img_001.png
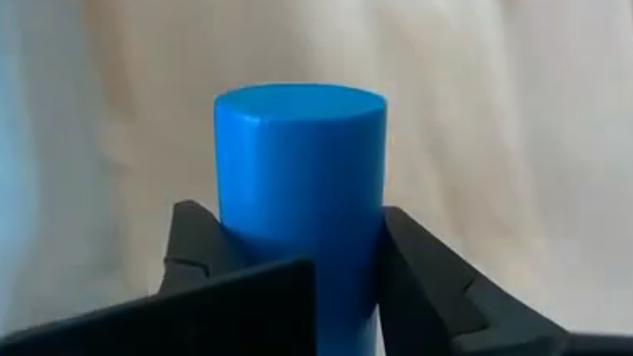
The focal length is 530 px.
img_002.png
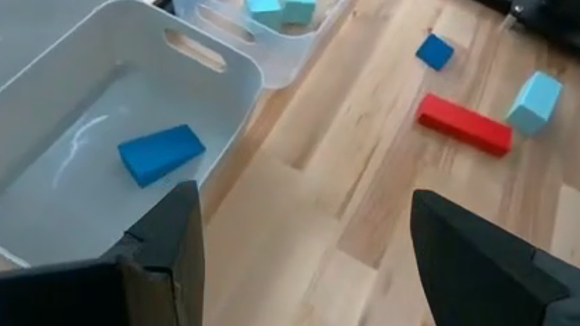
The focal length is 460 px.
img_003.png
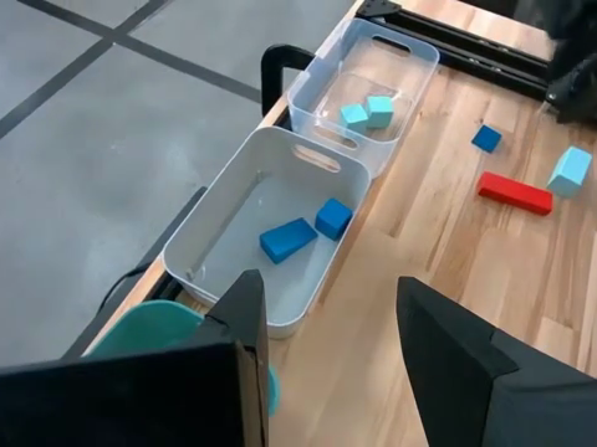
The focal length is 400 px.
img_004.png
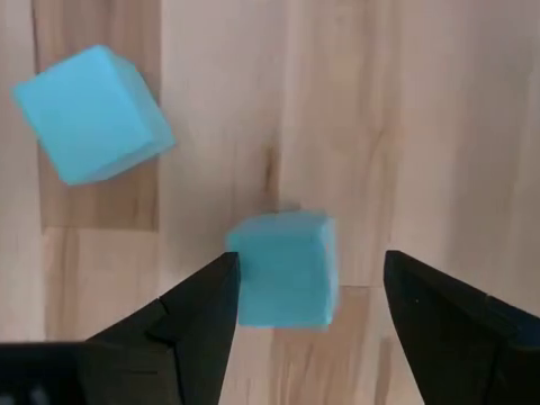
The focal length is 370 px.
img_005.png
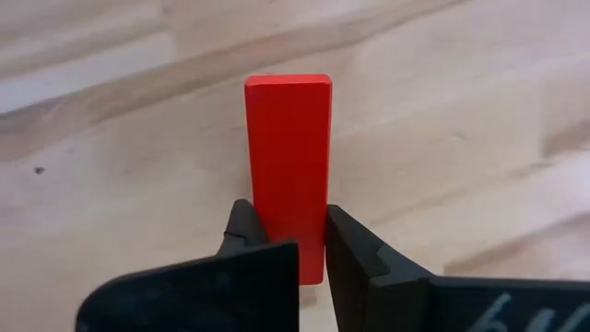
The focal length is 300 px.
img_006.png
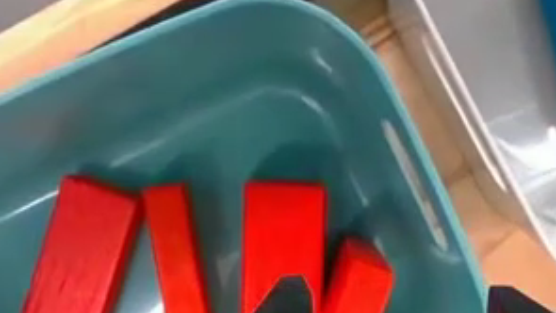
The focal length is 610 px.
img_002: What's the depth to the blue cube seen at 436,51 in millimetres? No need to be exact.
470 mm
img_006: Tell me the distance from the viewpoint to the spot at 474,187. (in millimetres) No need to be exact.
253 mm
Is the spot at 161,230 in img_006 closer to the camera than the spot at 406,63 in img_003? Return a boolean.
true
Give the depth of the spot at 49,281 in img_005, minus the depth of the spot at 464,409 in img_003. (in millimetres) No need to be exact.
56 mm
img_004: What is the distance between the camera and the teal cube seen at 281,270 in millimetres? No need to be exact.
110 mm
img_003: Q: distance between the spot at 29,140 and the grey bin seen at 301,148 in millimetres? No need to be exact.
1545 mm
